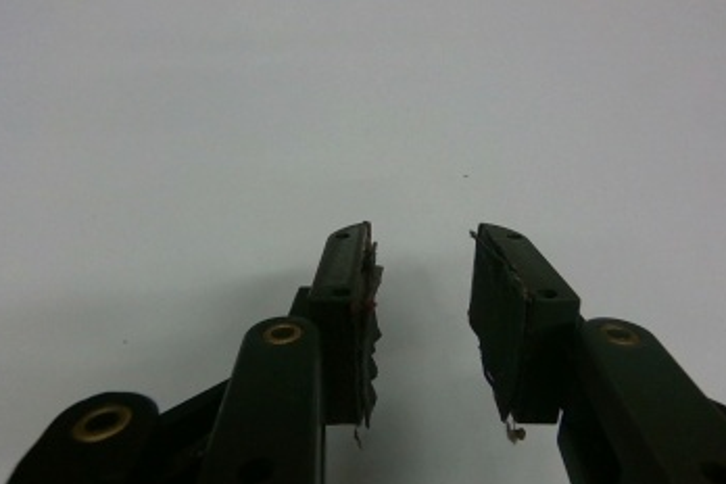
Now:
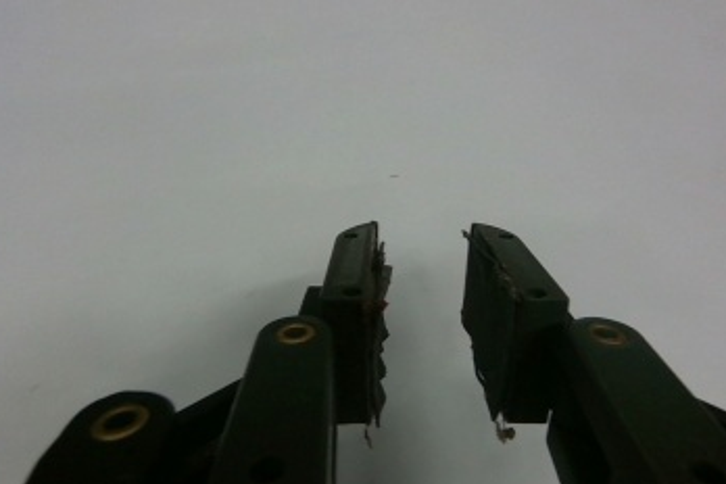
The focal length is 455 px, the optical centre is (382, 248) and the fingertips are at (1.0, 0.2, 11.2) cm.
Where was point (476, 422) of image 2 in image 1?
[489, 422]
